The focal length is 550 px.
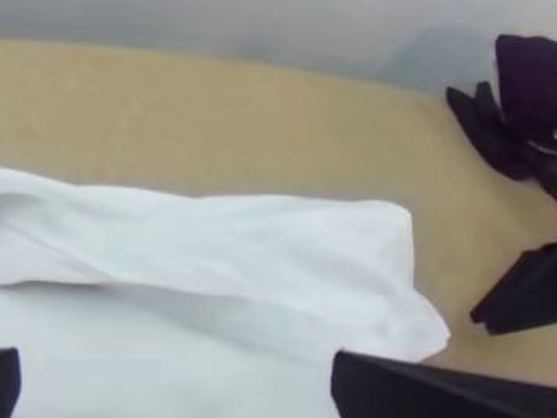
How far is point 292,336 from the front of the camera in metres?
0.35

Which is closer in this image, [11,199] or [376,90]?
[11,199]

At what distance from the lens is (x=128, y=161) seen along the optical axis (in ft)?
1.42

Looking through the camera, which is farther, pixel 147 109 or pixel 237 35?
pixel 237 35

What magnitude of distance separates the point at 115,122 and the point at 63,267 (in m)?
0.18

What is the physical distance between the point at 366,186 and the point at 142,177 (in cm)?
23.8

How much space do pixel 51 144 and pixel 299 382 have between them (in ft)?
0.87

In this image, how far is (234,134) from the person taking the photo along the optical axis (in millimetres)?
520

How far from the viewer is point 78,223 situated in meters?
0.34

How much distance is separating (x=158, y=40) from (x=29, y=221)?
1.465 feet

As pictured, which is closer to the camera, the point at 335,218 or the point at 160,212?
the point at 160,212

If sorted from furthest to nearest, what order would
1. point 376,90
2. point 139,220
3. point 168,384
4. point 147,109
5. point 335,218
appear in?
point 376,90, point 147,109, point 335,218, point 139,220, point 168,384

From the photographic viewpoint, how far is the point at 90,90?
0.48 meters

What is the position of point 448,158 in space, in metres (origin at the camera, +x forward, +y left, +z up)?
(0.695, -0.227, 0.066)

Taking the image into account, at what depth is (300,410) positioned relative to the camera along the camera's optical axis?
0.31m

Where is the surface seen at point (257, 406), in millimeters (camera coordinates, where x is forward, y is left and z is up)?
(305, 9, -115)

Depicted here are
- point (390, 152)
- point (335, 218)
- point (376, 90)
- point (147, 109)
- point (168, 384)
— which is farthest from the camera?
point (376, 90)

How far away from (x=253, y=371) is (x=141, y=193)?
0.15 m

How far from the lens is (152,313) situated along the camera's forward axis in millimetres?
325

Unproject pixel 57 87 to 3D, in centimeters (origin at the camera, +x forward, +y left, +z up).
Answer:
(46.0, 19.9, 11.4)

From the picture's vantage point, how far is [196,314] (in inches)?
13.26

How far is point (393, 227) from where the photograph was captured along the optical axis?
437mm

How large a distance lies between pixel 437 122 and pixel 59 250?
59.5 cm
